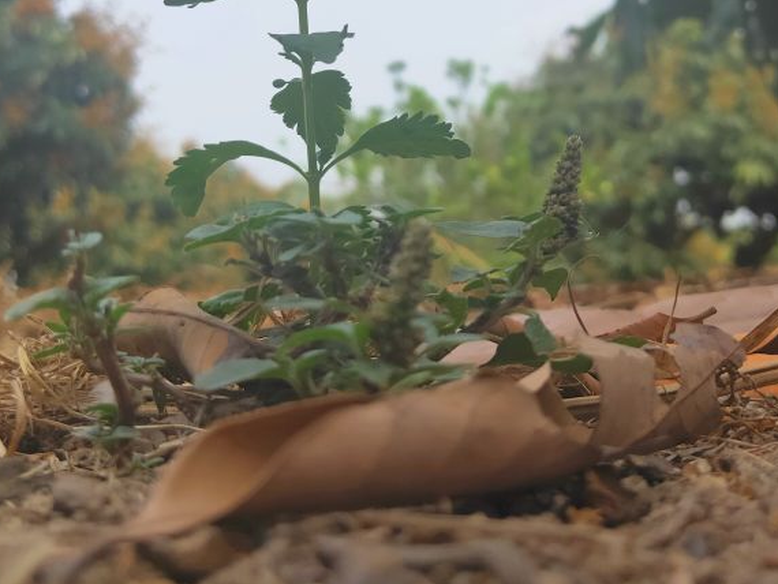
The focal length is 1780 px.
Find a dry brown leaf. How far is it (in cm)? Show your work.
Pixel: (431, 438)
Edges: (124, 532), (739, 354)
Apparent size = sqrt((739 - 124)**2 + (532 - 354)**2) = 640 px
True size ~ 11.6 cm
Depth = focal length * true size / apparent size = 1780 * 11.6 / 640 = 32.3 cm
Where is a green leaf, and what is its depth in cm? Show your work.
Pixel: (206, 165)
Edges: (168, 187), (276, 150)
Apparent size = sqrt((276 - 168)**2 + (187 - 150)**2) = 114 px
True size ~ 2.6 cm
Depth = focal length * true size / apparent size = 1780 * 2.6 / 114 = 40.6 cm
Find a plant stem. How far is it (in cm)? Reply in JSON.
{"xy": [305, 81], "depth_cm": 41.7}
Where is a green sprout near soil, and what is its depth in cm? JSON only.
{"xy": [355, 253], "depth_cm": 39.8}
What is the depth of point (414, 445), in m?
0.320
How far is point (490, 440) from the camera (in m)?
0.327
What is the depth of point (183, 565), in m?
0.299
